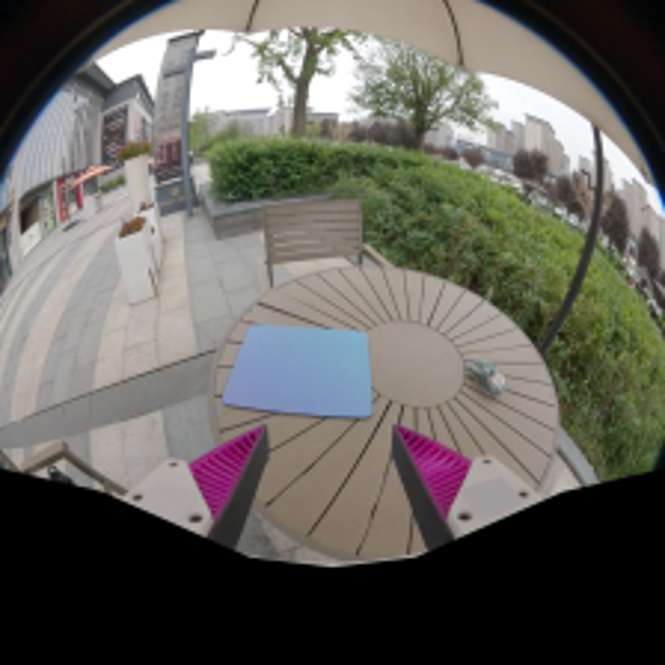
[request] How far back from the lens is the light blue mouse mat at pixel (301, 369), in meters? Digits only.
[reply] 0.486
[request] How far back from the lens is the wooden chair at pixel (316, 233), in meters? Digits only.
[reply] 1.183
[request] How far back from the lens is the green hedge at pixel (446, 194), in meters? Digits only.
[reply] 2.476
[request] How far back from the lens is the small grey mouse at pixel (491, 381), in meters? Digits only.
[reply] 0.451
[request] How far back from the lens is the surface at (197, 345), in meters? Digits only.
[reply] 1.516
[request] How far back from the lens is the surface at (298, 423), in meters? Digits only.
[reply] 0.405
